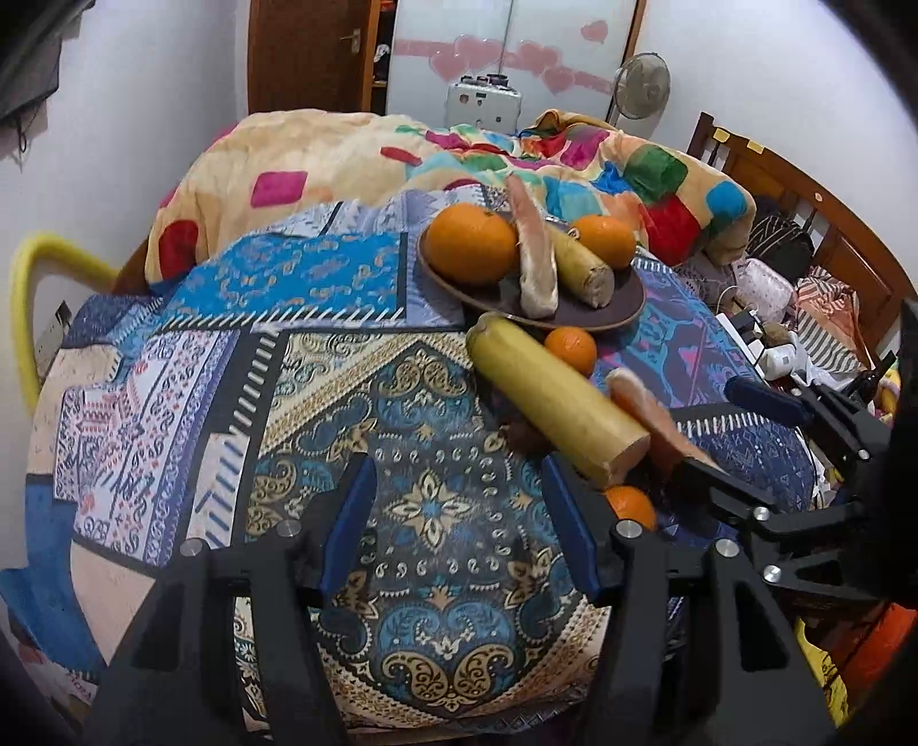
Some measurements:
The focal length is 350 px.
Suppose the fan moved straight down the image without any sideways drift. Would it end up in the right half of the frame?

yes

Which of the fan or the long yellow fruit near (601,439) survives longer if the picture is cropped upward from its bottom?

the fan

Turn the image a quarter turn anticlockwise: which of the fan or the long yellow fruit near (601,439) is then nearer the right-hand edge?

the long yellow fruit

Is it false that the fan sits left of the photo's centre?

yes

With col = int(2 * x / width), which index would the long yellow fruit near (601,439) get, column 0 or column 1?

column 1

